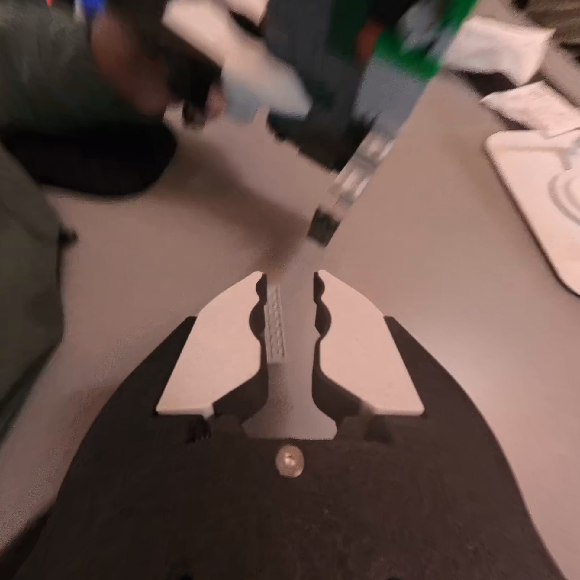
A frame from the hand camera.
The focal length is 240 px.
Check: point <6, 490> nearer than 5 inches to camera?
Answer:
no
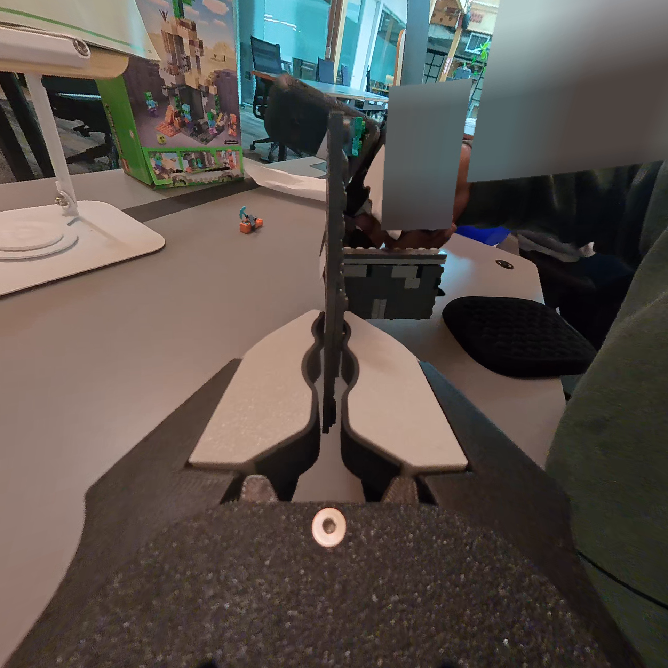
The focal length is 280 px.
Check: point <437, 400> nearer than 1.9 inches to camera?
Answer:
no
